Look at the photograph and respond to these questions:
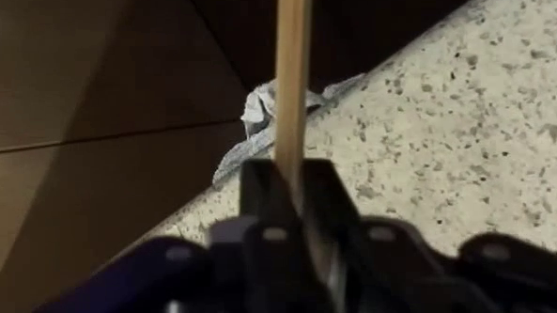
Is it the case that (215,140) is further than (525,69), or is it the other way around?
(215,140)

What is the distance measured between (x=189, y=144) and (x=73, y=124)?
212 millimetres

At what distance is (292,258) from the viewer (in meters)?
0.123

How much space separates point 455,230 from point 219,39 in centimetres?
97.3

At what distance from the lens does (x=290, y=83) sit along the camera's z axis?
0.158 metres

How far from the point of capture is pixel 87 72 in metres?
0.857

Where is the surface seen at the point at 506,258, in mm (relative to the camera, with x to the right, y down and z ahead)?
(39, 18, 128)

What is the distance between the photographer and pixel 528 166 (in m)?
0.305

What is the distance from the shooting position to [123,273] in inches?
4.51

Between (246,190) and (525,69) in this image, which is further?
(525,69)

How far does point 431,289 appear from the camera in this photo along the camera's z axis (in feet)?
0.362

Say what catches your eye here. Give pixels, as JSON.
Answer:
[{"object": "chopstick", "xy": [296, 13]}]

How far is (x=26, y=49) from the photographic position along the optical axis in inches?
30.89

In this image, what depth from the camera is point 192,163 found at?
93.7cm

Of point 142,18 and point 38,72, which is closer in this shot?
point 38,72

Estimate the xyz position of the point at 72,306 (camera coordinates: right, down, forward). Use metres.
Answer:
(-0.032, 0.023, 0.104)

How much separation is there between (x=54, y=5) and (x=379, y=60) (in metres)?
0.545

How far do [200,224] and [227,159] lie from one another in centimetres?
9.4
